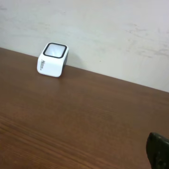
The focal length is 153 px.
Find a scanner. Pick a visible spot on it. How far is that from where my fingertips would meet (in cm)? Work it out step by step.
Where the fingertips would meet: at (71, 139), depth ≈ 9.5 cm
Scanner: at (52, 59), depth ≈ 52.6 cm
Ahead = object depth - fingertip depth = 52.6 - 9.5 = 43.1 cm
Right of the fingertips ≈ -6.4 cm
Down from the fingertips ≈ -11.9 cm
Distance = sqrt(ahead^2 + right^2 + down^2) = sqrt(43.1^2 + (-6.4)^2 + (-11.9)^2) = 45.2 cm
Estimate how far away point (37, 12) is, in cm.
60.6
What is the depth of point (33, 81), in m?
0.502
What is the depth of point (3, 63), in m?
0.582
